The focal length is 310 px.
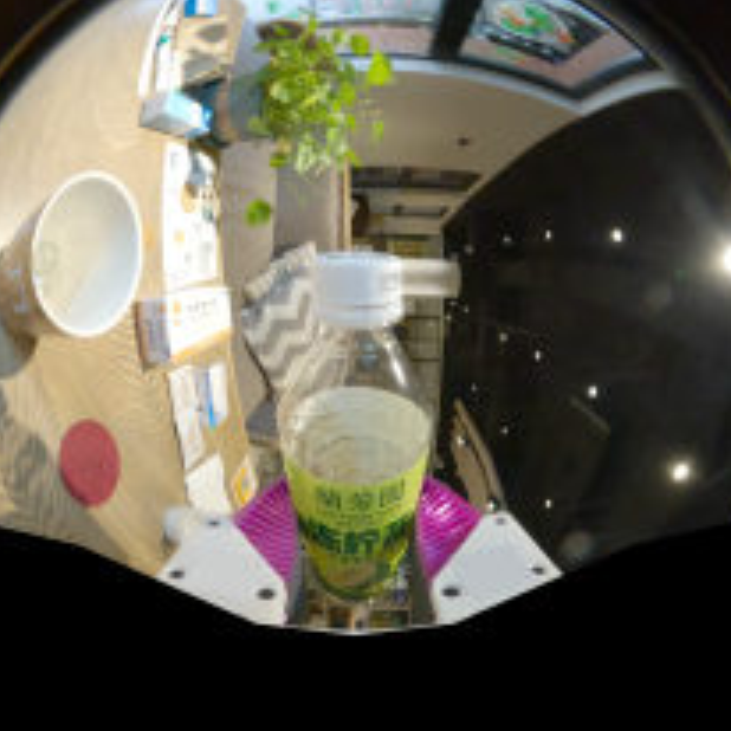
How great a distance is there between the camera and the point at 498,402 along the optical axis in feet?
13.698

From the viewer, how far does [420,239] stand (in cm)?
565.4

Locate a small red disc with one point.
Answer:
[90, 463]

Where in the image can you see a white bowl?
[94, 250]

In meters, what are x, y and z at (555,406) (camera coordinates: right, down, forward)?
(1.984, 0.443, 2.780)

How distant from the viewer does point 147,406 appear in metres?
0.304

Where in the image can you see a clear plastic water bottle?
(356,438)

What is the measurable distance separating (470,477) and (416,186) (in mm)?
4611

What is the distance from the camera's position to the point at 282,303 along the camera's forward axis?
1137mm

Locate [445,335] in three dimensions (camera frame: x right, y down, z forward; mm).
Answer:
(1643, -611, 6216)

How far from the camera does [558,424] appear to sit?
2689 millimetres

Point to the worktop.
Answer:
(65, 136)

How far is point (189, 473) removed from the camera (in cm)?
39.0

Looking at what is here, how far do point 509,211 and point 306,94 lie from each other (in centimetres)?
380.8

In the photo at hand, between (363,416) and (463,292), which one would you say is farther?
(463,292)

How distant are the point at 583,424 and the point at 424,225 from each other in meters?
4.601

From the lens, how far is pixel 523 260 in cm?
320.4

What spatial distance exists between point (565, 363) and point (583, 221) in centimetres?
137.2

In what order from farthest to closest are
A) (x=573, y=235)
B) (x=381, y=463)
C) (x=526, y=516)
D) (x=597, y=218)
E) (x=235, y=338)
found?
(x=526, y=516)
(x=573, y=235)
(x=597, y=218)
(x=235, y=338)
(x=381, y=463)

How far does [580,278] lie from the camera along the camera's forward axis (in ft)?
7.250

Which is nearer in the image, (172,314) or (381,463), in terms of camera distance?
(381,463)

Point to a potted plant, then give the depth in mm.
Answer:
[314, 94], 291 mm
